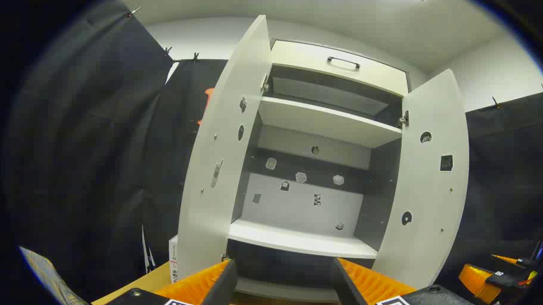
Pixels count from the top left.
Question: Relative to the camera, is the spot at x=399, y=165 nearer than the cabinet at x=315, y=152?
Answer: yep

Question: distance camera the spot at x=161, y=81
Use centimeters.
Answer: The camera is 97 centimeters from the spot at x=161, y=81.

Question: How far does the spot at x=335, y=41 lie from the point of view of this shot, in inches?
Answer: Looks like 57 inches.

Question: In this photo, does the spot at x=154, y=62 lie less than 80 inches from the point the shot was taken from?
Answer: yep

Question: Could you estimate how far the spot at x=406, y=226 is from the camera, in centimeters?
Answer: About 35 centimeters.

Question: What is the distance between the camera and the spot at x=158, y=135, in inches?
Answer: 37 inches.

